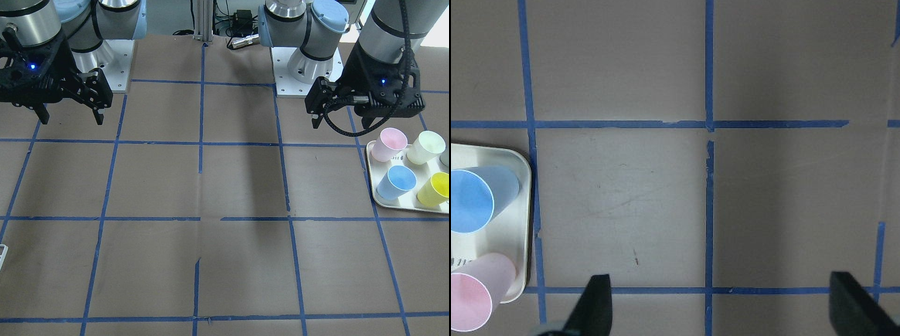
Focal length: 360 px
1. The inner blue cup seen at (471,198), left of the hand or right of it? Reply in plain English.
Easy: left.
2. how far in front of the tool tip is the inner blue cup seen at (471,198), along the approach
Use mm. A rough figure will do. Reply in plain English.
Around 301 mm forward.
